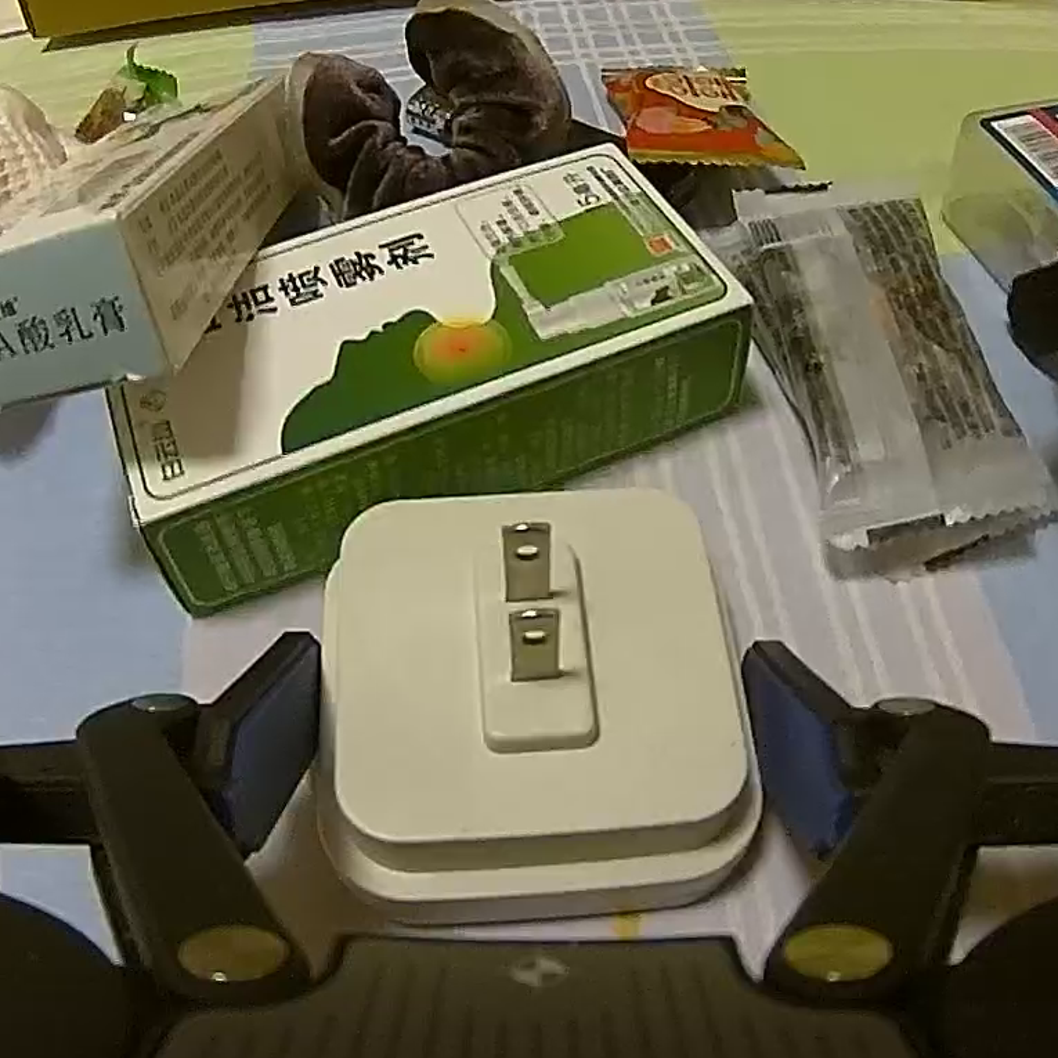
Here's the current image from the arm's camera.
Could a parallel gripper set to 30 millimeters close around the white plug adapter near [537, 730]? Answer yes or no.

no

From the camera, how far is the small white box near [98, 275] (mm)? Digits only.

138

